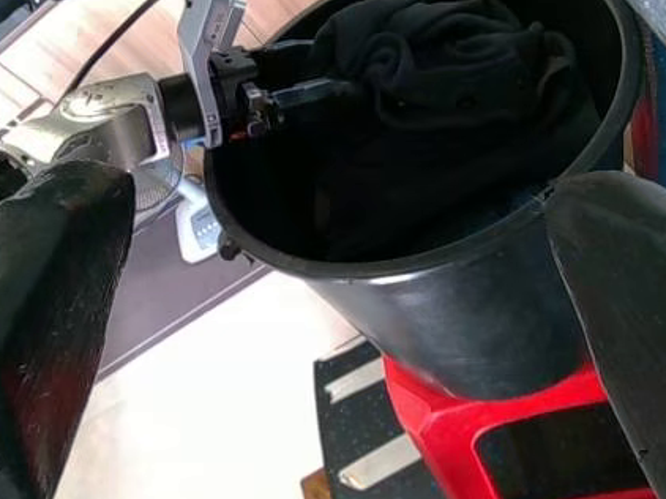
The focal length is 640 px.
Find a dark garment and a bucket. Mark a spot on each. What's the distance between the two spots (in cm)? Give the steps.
Dark garment: at (482, 109), depth: about 41.3 cm
Bucket: at (474, 311), depth: about 36.6 cm
Offset in the image plane: about 12.4 cm
Depth offset = 41.3 - 36.6 = 4.7 cm
Total distance = sqrt(offset in the image plane^2 + depth offset^2) = sqrt(12.4^2 + 4.7^2) = 13.3 cm
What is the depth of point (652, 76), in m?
0.34
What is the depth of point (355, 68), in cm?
43.3
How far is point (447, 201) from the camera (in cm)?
43.5
